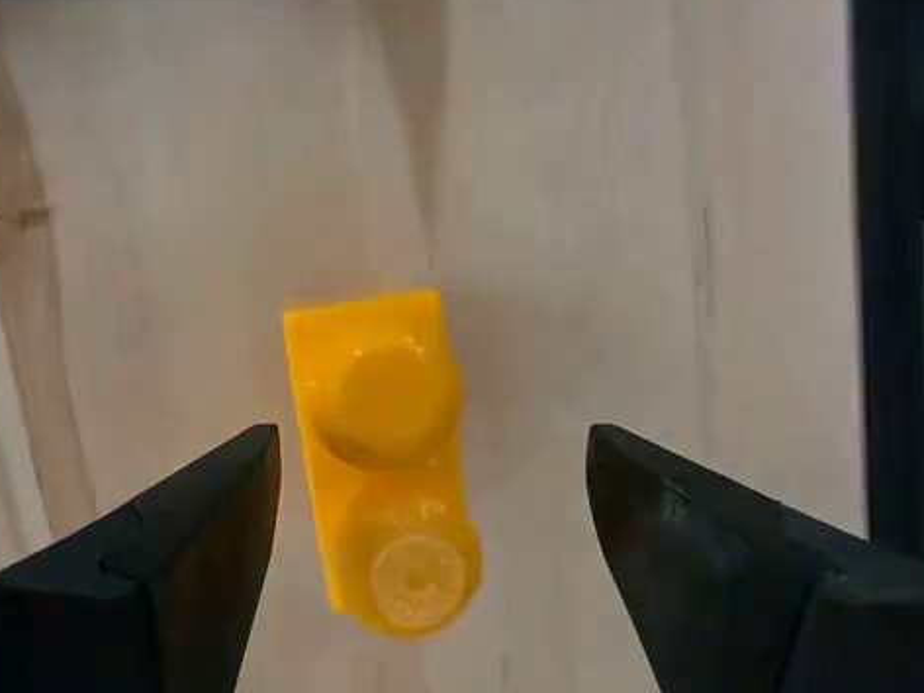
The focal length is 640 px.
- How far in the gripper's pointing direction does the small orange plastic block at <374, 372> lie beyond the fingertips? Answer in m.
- 0.007 m
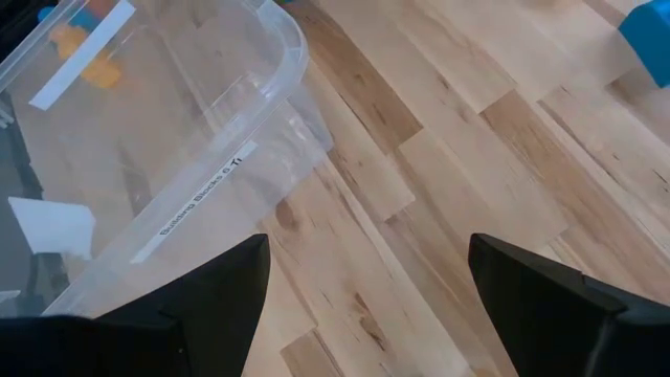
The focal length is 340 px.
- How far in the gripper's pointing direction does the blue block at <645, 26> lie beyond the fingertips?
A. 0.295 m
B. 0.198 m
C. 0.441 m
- B
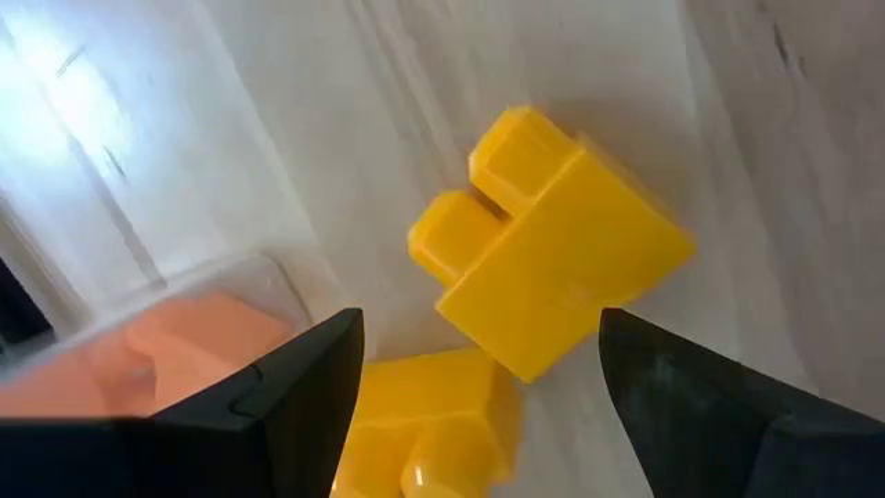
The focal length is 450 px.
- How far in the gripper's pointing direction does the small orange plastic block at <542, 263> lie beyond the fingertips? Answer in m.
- 0.010 m
